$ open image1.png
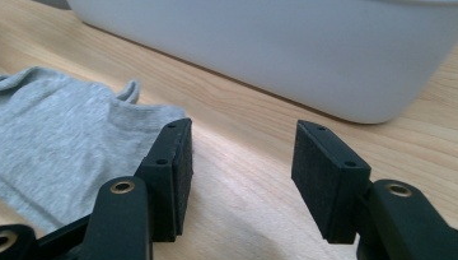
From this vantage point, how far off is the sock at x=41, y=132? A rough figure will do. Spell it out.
fifteen centimetres
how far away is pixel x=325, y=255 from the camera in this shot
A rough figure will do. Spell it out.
twelve centimetres
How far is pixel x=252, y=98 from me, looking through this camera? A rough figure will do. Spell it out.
eighteen centimetres
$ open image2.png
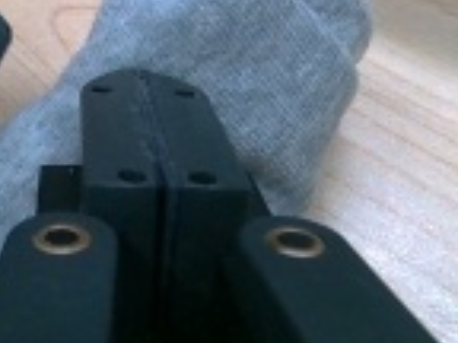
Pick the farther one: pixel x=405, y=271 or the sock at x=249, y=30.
pixel x=405, y=271
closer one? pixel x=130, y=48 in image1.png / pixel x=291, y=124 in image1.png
pixel x=291, y=124 in image1.png
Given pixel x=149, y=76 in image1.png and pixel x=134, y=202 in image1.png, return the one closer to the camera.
pixel x=134, y=202 in image1.png
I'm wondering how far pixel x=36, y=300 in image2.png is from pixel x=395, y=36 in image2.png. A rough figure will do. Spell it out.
eleven centimetres
